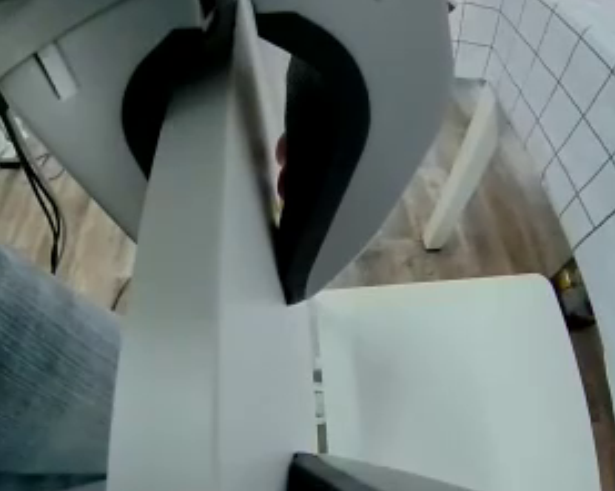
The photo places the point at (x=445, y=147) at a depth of 123.8cm.
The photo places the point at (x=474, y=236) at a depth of 102.9cm.
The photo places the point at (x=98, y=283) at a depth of 96.7cm.
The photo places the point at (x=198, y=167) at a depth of 7.8cm.
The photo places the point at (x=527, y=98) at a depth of 45.3cm.
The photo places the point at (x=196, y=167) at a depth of 7.8cm.
